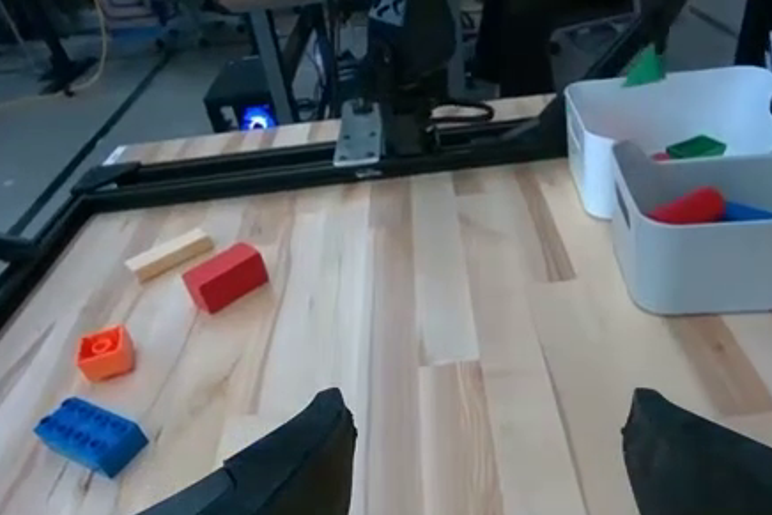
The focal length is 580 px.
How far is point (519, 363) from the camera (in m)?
0.400
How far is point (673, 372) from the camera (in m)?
0.379
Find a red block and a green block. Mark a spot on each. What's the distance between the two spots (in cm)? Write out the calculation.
Red block: at (229, 275), depth ≈ 47.7 cm
Green block: at (647, 71), depth ≈ 55.8 cm
Gap across the image ≈ 43.2 cm
Depth gap = 55.8 − 47.7 = 8.1 cm
Total distance = √(gap across the image² + depth gap²) = √(43.2² + 8.1²) = 44.0 cm
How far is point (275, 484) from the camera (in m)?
0.070
